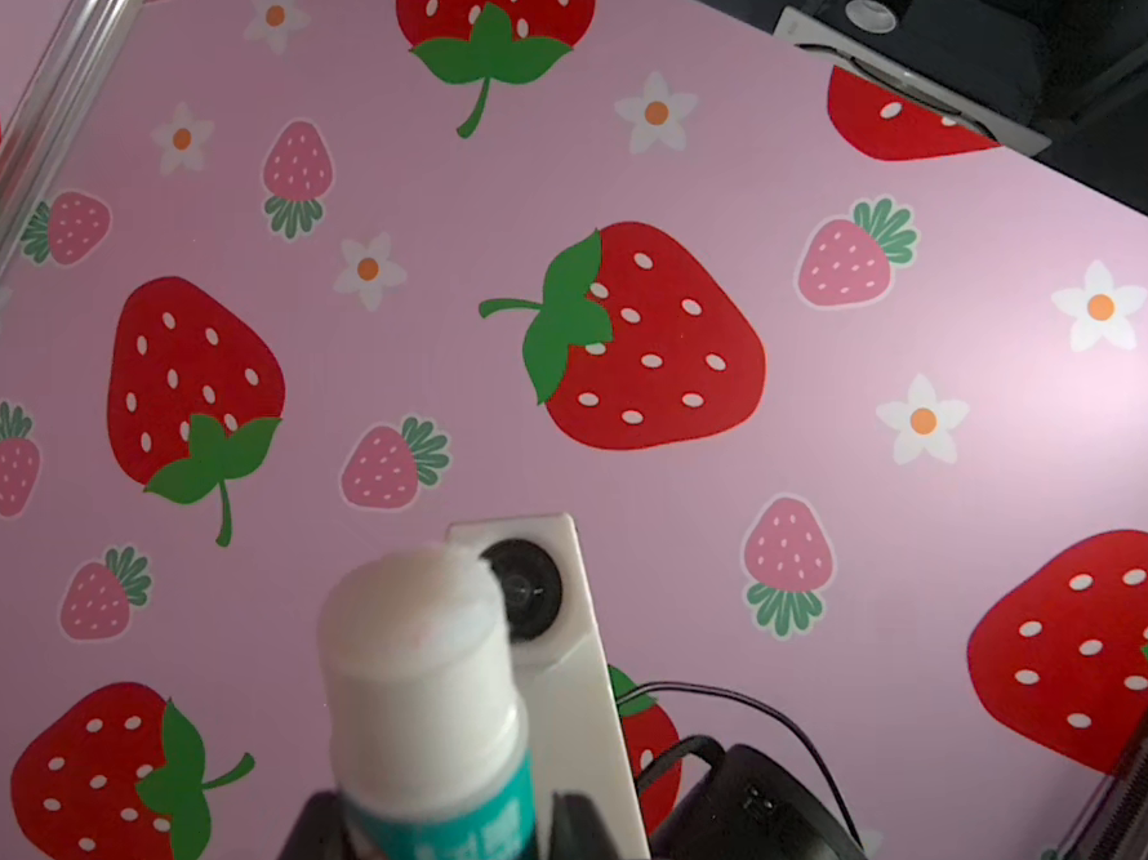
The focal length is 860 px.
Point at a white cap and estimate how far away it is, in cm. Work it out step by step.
Position in the image: (414, 647)
Endpoints: (326, 695), (510, 673)
Span in the image = √((510 - 326)² + (695 - 673)²) = 185 px
Real span ≈ 1.6 cm
Depth = focal length × real span / span in the image = 860 × 1.6 / 185 = 7.4 cm
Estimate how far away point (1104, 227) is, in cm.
61.9
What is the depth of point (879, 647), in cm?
62.1
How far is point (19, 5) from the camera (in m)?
0.726
